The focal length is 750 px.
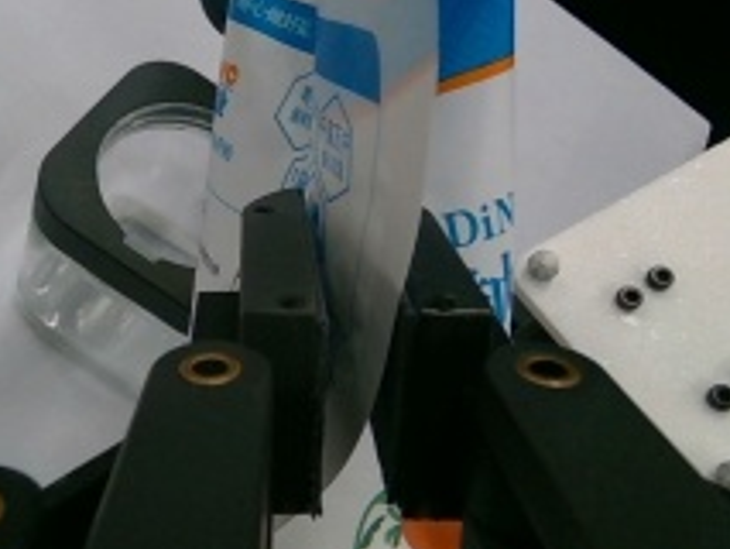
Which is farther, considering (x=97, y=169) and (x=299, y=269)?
(x=97, y=169)

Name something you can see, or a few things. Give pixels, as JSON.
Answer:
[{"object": "tub", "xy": [121, 228]}]

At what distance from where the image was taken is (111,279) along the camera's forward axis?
7.69 inches

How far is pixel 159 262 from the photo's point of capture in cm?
19.5

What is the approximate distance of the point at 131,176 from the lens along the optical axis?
0.290 metres

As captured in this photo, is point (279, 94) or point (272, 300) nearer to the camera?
point (272, 300)

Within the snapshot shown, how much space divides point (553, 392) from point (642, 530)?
1.8 centimetres

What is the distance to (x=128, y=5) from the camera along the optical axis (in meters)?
0.337

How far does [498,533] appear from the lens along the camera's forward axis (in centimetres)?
7.8

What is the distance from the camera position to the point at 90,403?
0.817ft

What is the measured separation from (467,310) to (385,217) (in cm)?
1.5

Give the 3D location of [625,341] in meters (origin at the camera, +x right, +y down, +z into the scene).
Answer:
(0.044, 0.011, 0.136)

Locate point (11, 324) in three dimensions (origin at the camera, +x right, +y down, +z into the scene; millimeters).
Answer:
(-124, 18, 247)

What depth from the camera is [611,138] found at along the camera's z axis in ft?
1.517

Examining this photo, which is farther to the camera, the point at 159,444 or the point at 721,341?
the point at 721,341

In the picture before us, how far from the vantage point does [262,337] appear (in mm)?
80

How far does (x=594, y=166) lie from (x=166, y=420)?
1.346ft

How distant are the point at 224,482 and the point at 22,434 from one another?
20.5 centimetres
